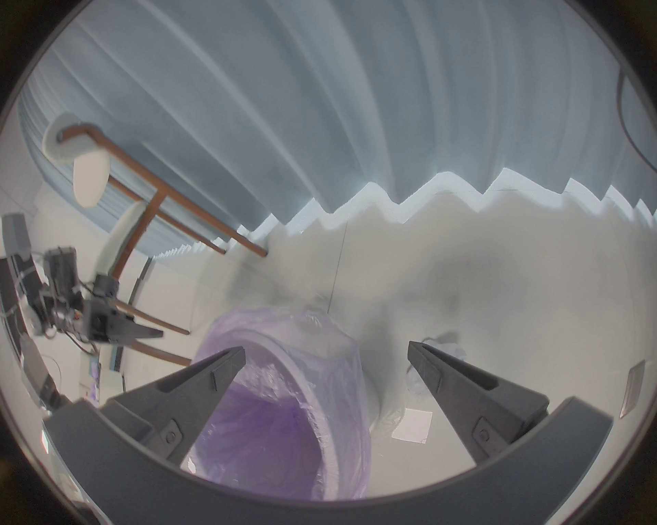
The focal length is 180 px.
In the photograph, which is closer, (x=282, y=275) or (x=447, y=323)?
(x=447, y=323)

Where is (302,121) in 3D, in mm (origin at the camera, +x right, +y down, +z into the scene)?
(-53, -295, 311)

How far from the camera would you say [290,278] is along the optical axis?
478mm

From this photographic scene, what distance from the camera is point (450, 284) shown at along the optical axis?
12.15 inches

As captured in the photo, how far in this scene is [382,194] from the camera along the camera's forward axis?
499 mm

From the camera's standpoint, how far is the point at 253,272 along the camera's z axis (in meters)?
0.52

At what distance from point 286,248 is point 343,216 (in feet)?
0.65

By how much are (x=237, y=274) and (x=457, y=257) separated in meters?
0.62

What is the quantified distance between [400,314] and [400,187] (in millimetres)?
283

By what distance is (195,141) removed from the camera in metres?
0.35

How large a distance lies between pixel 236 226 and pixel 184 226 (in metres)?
0.25

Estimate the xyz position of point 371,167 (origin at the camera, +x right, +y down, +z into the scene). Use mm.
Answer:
(110, -240, 413)

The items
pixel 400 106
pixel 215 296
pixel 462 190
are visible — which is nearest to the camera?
pixel 400 106

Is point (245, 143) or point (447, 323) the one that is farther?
point (245, 143)

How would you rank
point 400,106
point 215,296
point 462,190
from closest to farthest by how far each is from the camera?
point 400,106 → point 462,190 → point 215,296

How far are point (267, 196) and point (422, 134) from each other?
17.43 inches

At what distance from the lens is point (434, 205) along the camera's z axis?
404mm

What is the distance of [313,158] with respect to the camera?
14.88 inches

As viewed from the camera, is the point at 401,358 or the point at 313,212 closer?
the point at 401,358

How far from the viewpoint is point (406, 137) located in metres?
0.29

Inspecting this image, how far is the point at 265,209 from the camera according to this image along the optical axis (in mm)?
571

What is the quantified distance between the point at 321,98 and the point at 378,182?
0.807ft

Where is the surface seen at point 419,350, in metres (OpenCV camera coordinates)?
(0.049, 0.047, 0.083)
